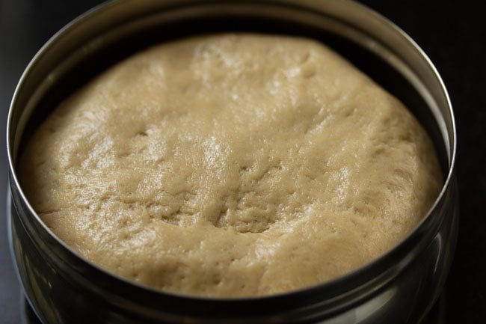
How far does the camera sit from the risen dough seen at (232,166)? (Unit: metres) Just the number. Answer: 0.432
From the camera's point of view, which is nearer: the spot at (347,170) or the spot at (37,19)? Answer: spot at (347,170)
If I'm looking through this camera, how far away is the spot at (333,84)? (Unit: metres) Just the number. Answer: 0.468
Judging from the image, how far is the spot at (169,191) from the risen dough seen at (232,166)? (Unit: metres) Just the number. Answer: 0.027
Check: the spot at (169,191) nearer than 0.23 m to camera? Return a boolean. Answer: false
